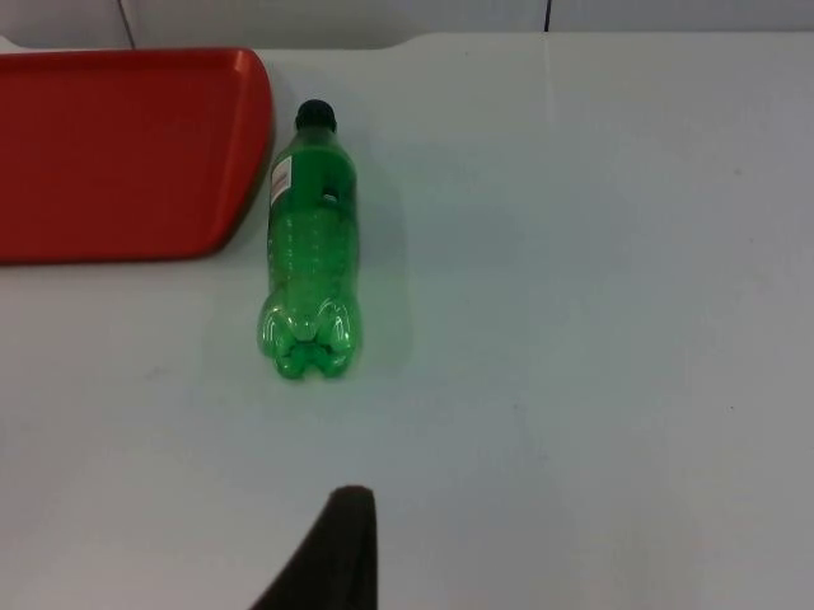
To grasp the bottle, the gripper must open about 5.8 cm.
Between the bottle and the red tray, the greater distance from the camera belongs to the red tray.
